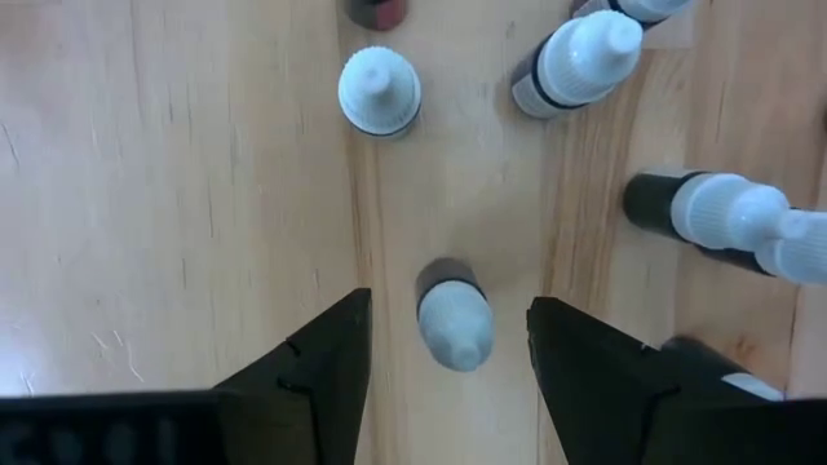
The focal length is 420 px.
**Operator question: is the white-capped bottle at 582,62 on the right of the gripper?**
yes

